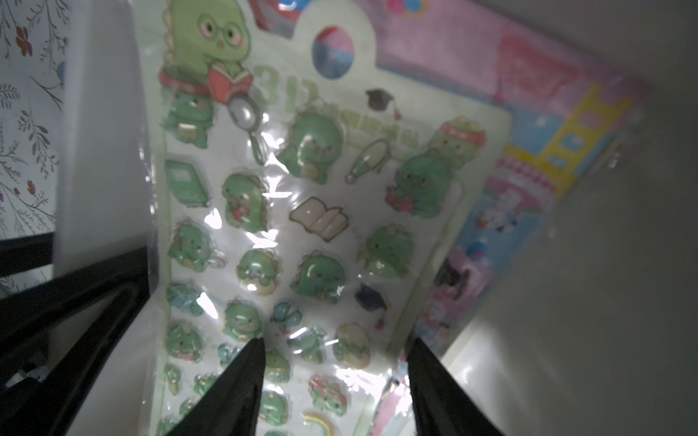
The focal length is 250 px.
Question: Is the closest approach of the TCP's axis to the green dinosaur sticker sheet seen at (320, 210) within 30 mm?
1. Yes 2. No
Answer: 2

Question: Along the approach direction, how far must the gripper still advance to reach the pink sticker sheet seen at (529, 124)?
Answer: 0.7 cm

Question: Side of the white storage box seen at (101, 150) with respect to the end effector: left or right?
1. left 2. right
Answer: 1

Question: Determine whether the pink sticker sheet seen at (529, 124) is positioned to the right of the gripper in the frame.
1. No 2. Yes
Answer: 2

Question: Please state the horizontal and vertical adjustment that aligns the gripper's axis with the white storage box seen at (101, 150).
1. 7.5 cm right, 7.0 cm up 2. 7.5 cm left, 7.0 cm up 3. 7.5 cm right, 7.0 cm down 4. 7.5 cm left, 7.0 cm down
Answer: 2

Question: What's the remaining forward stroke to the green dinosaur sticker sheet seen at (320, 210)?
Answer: 0.6 cm

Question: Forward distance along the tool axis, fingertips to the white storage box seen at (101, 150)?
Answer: 1.4 cm

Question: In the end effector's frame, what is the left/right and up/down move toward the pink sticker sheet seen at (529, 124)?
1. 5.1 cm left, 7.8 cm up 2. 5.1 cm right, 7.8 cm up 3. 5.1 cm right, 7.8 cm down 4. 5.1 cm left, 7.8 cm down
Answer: 2

